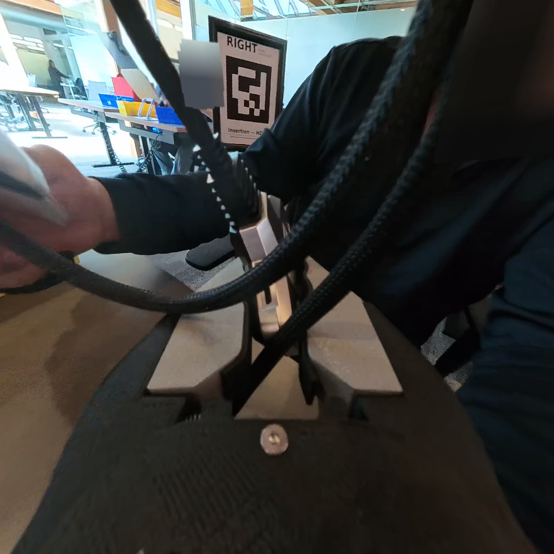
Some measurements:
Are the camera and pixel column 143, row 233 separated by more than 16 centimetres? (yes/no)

yes

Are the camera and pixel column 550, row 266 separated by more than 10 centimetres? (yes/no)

yes

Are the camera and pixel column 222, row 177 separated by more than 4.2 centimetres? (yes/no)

yes

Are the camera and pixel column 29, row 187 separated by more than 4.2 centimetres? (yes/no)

yes

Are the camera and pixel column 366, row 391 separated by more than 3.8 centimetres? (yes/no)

yes

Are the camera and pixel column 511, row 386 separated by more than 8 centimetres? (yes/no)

yes

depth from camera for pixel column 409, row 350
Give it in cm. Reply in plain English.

It's roughly 7.4 centimetres from the lens.

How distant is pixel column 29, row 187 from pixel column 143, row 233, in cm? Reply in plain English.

Around 18.3 centimetres.

